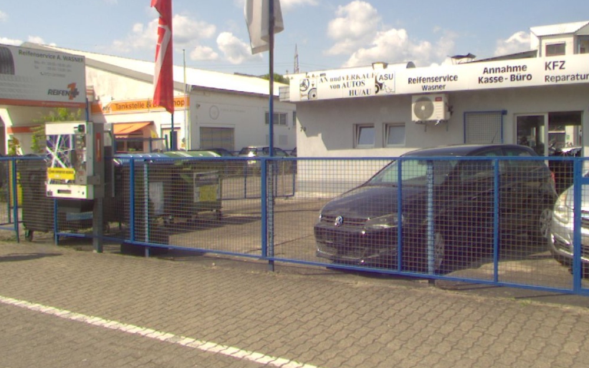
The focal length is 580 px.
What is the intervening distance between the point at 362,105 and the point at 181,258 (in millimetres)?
9569

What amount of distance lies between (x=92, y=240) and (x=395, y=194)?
21.1 feet

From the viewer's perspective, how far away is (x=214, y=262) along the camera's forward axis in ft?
25.6

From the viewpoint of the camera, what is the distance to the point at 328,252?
22.4 ft

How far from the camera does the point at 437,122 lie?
49.6 feet

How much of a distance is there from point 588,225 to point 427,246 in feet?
6.08

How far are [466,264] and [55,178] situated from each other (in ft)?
19.1

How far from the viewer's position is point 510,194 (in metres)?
5.10

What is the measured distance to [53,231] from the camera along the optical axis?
9520 mm

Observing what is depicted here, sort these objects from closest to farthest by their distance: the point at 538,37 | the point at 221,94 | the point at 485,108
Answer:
the point at 485,108, the point at 221,94, the point at 538,37

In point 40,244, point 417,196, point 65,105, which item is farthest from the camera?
point 65,105

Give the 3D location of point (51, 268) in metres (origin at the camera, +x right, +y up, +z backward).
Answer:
(-2.92, -0.97, -7.28)

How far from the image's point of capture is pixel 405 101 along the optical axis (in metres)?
15.6

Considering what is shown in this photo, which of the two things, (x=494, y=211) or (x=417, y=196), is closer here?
(x=494, y=211)

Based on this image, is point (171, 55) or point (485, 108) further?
point (485, 108)

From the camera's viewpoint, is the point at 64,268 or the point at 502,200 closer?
the point at 502,200

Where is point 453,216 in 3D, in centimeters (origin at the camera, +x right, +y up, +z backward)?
(151, -30, -540)

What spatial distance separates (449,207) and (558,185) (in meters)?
0.98

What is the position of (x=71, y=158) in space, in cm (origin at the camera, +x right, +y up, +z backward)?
(-303, 35, -813)

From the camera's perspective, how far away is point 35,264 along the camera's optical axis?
24.6ft

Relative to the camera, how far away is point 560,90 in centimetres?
1330

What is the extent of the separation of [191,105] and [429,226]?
84.0 feet

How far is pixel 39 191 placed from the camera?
30.5 ft
